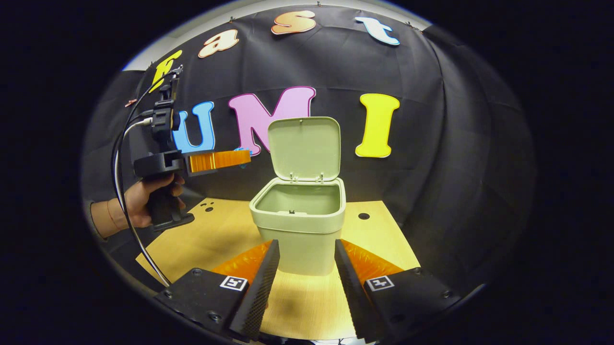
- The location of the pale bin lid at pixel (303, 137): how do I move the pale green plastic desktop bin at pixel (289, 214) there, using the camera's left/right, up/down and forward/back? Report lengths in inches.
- 1 inch right, 8 inches up and 5 inches forward
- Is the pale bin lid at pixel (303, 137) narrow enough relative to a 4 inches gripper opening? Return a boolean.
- False
